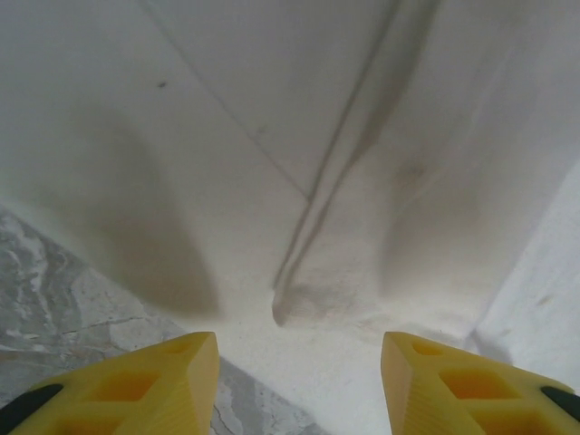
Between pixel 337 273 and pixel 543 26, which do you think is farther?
pixel 337 273

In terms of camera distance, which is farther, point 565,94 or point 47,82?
point 565,94

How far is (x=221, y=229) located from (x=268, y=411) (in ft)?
0.367

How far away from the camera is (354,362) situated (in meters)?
0.157

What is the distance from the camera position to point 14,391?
0.112 meters

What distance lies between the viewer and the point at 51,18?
0.060 m

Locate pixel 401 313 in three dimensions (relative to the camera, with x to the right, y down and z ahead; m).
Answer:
(0.040, 0.036, 0.134)

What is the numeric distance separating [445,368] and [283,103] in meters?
0.065

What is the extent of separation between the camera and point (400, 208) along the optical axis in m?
0.109

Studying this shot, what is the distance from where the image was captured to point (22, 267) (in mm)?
87

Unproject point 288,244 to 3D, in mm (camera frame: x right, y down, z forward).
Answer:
(-2, 8, 105)

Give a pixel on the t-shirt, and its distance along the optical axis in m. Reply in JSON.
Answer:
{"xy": [299, 136], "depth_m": 0.085}

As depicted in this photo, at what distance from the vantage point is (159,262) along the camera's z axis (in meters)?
0.097

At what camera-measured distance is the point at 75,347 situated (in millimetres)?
108

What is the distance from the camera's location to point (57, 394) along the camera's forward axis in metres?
0.061

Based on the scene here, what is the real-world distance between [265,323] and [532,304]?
134 millimetres

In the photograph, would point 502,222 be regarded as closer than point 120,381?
No

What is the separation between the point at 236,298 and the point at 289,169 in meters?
0.048
